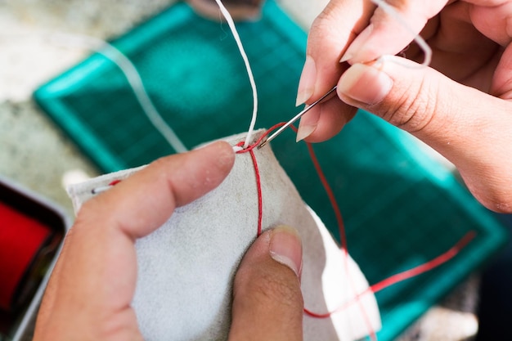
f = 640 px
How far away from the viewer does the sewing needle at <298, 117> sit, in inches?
Approx. 7.4 in
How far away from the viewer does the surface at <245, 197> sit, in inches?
Approx. 6.9 in
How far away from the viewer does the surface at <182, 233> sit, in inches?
Approx. 6.6 in
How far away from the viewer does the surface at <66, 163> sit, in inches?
Approx. 10.5 in
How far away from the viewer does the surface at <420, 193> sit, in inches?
Approx. 10.8 in
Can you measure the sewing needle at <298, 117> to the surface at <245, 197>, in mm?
Approx. 30 mm
